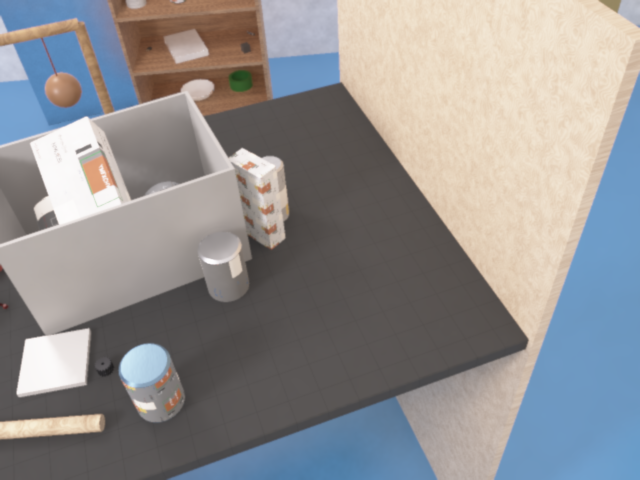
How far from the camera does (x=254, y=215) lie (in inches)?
45.76

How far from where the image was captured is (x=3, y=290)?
1.163 meters

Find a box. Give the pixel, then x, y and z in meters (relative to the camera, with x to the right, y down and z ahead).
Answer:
(79, 171), at (-0.392, -0.112, 1.029)

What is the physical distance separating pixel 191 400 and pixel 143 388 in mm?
117

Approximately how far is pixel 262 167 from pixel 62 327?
44.1 cm

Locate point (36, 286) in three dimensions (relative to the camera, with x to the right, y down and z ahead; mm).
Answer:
(-452, 74, 1006)

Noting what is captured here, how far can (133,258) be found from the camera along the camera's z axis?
1.057m

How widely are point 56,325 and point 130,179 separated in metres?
0.330

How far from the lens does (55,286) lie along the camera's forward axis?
1.023 meters

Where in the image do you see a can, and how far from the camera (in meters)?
[152, 382], 0.888 meters

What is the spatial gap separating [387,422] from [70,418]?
3.817 ft

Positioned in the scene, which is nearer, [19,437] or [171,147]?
[19,437]

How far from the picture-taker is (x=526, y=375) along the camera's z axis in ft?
3.610

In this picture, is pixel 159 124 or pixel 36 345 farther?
pixel 159 124

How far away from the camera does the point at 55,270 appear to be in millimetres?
1002

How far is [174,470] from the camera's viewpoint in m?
0.919

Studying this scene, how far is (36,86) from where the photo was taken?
2.927 metres

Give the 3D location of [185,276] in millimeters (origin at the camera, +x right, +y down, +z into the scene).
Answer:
(-243, 66, 1139)

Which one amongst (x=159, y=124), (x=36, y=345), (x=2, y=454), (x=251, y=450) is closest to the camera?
(x=2, y=454)
